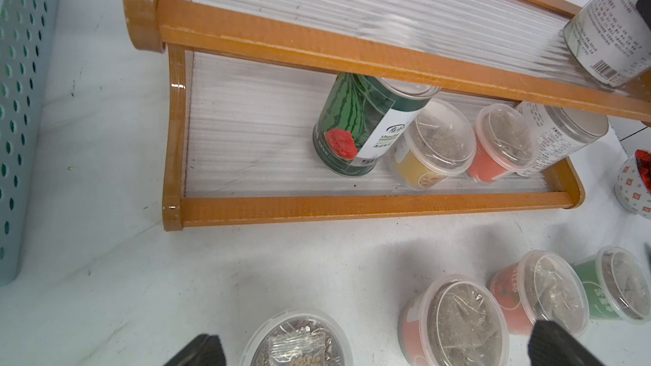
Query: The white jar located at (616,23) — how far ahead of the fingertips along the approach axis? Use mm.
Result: 232 mm.
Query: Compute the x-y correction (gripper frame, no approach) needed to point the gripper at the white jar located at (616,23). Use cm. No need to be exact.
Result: Right: 23 cm / up: 7 cm.
